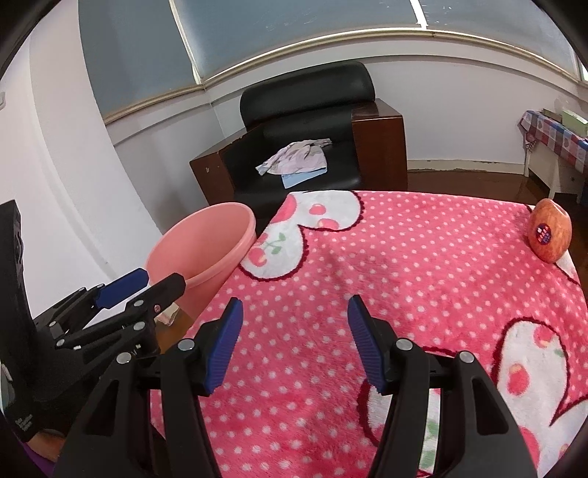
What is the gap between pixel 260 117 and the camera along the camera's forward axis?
1215 mm

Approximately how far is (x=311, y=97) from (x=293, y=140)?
0.277m

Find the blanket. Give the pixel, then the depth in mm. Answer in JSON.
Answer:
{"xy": [404, 275], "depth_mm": 238}

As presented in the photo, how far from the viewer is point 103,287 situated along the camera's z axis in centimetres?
13.5

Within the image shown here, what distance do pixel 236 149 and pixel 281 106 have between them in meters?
0.447

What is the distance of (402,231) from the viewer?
0.953ft

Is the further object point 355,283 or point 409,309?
point 355,283

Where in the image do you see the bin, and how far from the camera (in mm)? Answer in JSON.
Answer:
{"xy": [205, 243], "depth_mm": 471}

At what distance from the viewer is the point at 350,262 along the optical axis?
0.277m

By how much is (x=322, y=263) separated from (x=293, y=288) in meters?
0.050

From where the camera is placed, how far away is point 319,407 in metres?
0.155

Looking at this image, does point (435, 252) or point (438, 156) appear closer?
point (435, 252)

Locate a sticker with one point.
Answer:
(546, 231)

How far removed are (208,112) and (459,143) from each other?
71.62 inches

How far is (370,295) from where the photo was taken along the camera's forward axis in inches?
9.18

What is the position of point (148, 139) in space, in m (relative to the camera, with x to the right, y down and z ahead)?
(-0.841, -0.588, 1.003)

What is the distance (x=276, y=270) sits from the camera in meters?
0.303

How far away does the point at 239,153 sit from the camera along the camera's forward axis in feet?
3.278

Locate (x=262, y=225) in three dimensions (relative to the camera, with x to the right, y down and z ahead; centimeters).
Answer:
(-14.1, -7.4, 99.9)

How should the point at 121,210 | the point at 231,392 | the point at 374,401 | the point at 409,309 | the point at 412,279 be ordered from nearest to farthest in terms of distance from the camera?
the point at 374,401 < the point at 231,392 < the point at 409,309 < the point at 412,279 < the point at 121,210
